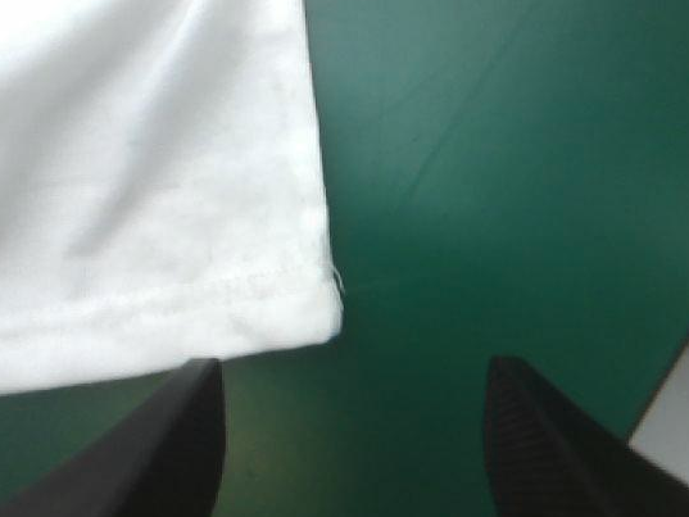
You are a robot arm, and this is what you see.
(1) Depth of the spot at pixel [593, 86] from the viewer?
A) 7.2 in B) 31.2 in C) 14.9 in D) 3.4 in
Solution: A
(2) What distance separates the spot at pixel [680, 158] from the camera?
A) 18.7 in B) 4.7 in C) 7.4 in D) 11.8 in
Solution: C
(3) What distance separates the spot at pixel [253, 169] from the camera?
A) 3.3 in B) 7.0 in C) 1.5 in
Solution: B
